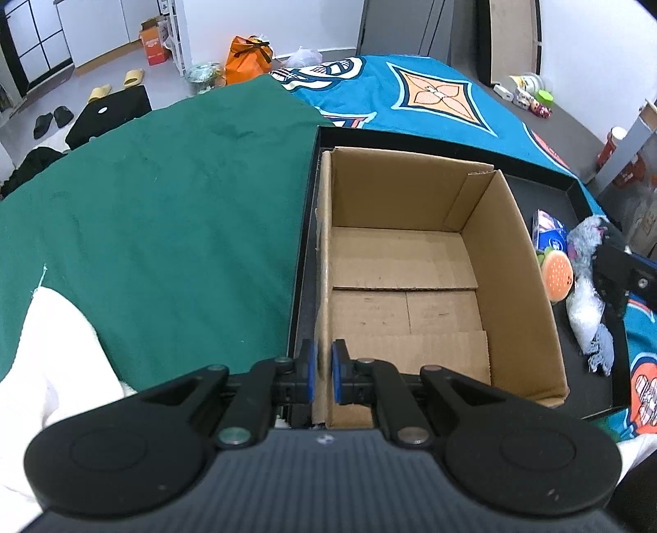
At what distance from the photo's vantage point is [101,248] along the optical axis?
276 millimetres

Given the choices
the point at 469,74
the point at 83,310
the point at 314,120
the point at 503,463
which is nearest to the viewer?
the point at 503,463

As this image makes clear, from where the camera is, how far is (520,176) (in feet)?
1.176

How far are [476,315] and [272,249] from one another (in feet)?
0.649

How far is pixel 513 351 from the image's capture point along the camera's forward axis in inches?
7.53

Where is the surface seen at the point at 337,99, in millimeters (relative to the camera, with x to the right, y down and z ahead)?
(21, -268, 416)

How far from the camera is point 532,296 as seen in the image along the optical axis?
0.582 ft

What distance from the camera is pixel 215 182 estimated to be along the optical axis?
0.325 m

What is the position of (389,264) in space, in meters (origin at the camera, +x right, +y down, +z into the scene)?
(0.058, -0.007, 0.261)

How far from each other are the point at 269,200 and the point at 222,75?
1.107 m

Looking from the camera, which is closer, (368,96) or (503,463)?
(503,463)

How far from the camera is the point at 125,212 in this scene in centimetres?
29.9

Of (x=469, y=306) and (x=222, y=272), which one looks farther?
(x=222, y=272)

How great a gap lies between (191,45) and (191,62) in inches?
3.34

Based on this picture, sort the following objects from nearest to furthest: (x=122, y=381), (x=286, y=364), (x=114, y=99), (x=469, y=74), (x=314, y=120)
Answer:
(x=286, y=364) → (x=122, y=381) → (x=314, y=120) → (x=469, y=74) → (x=114, y=99)

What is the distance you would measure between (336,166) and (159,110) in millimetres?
369

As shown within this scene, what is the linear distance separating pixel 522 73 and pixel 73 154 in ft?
3.658

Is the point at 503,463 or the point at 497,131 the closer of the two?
the point at 503,463

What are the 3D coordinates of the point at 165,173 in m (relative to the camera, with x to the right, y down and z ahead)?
(-0.197, -0.124, 0.329)

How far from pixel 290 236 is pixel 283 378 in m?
0.212

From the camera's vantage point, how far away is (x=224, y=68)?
3.411 feet

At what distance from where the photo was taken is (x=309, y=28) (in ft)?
3.691

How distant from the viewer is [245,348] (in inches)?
9.50
